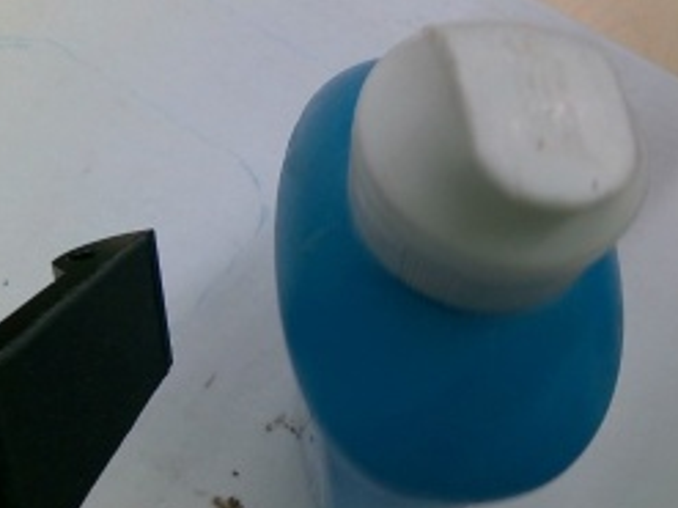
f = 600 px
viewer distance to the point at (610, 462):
22.8 centimeters
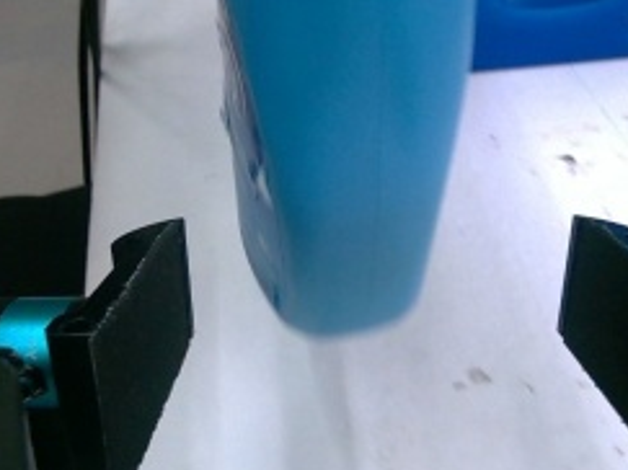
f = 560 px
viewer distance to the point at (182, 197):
29.0 centimeters
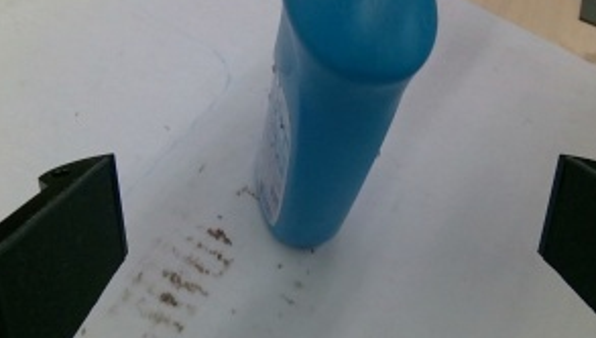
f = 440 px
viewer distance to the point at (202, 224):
26.5 centimeters
